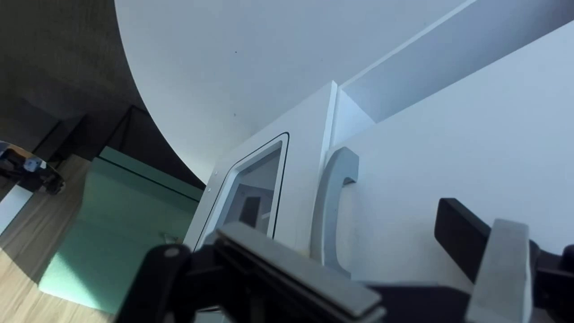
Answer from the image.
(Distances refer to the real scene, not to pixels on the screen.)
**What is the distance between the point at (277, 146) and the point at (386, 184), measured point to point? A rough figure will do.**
8 in

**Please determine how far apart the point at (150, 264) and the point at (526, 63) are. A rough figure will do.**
10 in

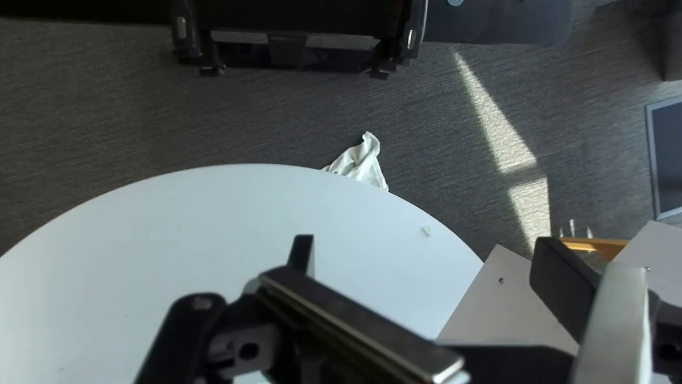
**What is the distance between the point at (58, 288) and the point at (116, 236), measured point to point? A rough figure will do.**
4 in

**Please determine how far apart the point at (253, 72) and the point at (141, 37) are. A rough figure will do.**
13 in

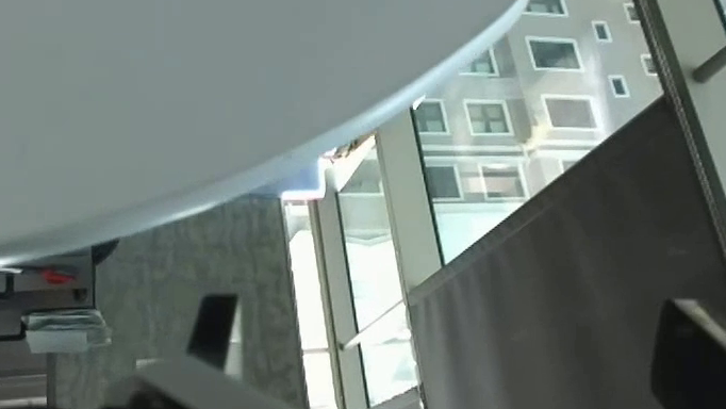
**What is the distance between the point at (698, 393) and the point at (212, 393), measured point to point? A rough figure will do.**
4 in

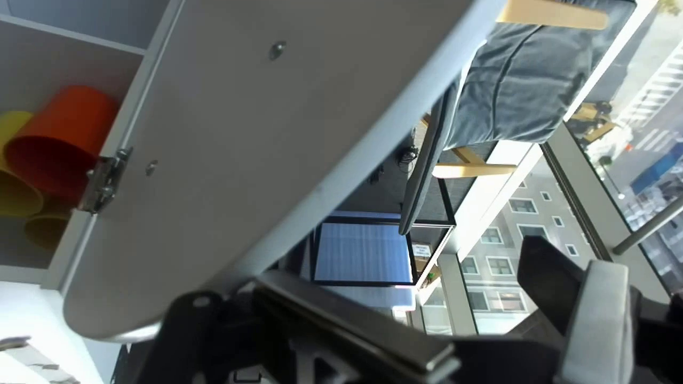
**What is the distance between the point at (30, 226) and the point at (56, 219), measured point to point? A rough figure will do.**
1 in

